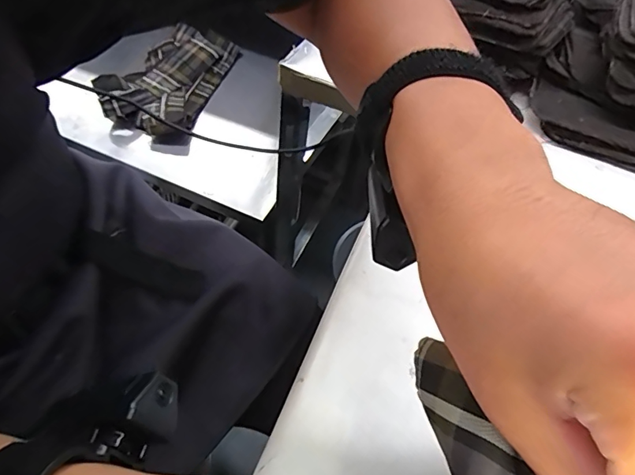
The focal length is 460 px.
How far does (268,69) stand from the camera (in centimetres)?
100.0

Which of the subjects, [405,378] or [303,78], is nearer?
[405,378]

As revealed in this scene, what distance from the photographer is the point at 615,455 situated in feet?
0.34

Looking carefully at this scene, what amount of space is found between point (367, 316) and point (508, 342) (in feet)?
0.73

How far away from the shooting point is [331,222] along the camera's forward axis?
137.7 cm

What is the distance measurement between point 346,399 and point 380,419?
0.081 ft

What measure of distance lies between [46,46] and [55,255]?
16.9 cm

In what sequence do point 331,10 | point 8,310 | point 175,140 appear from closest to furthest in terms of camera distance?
point 331,10 < point 8,310 < point 175,140

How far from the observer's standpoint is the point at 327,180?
4.339ft

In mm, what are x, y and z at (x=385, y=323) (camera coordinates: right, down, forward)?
(49, 62, 334)

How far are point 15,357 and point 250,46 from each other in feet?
2.65

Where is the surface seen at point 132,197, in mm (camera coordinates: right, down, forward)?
(-200, -43, 497)

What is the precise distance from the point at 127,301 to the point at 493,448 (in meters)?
0.36

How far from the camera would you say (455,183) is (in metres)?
0.16

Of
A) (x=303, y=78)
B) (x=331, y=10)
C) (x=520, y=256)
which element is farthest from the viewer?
(x=303, y=78)

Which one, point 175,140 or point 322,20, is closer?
point 322,20

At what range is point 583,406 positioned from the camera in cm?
10.7

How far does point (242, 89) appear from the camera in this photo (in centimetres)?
96.5

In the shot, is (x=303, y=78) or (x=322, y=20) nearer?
(x=322, y=20)

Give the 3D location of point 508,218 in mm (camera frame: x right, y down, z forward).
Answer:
(57, -6, 137)

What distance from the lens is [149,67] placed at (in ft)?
3.01

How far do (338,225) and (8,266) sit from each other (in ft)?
3.46

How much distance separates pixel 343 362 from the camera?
0.32 metres
